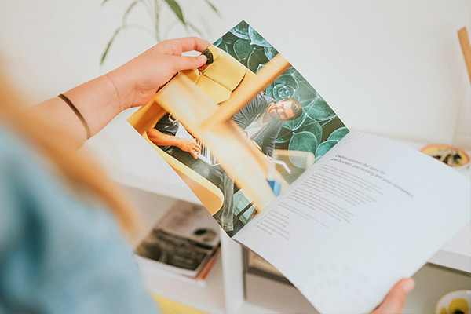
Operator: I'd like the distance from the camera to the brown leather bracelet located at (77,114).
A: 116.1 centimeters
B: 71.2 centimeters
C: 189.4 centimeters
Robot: B
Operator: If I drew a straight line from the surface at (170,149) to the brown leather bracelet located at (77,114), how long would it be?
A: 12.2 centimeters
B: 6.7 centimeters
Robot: A
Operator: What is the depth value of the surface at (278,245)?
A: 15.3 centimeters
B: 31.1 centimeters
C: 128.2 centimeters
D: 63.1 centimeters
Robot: D
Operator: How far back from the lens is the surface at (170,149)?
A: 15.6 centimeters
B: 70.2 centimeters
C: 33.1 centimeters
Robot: B
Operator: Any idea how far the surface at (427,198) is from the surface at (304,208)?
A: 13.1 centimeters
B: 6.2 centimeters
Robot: A
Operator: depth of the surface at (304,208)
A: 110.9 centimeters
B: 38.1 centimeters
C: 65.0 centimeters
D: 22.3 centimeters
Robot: C
